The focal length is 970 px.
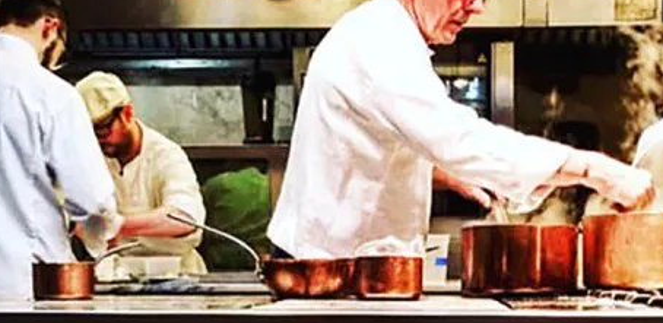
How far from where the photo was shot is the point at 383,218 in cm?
213

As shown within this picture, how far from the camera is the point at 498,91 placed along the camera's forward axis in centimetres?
344

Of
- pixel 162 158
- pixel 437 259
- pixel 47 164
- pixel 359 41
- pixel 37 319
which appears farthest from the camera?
pixel 162 158

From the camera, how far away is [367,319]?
4.30 feet

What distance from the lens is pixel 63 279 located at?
165cm

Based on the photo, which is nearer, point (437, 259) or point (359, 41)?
point (359, 41)

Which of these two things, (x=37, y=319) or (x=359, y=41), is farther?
(x=359, y=41)

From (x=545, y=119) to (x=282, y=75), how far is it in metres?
1.13

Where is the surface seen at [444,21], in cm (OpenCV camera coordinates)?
(25, -31, 217)

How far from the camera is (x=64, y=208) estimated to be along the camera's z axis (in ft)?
8.27

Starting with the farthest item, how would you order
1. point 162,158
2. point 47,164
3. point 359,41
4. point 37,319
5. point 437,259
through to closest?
1. point 162,158
2. point 437,259
3. point 47,164
4. point 359,41
5. point 37,319

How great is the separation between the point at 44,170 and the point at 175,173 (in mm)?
966

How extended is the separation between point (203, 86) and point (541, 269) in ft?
8.01

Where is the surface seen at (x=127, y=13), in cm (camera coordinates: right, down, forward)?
(-72, -52, 354)

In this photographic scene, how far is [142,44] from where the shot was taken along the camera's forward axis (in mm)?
3692

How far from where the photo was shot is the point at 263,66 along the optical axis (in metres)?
3.71

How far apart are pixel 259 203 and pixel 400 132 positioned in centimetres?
185

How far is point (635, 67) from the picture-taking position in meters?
4.03

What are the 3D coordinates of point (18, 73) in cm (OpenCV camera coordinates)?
(-79, -22, 250)

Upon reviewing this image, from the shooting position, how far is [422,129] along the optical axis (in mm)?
1836

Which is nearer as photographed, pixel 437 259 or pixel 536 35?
pixel 437 259

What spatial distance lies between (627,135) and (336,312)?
302 cm

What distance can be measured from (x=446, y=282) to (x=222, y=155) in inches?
45.8
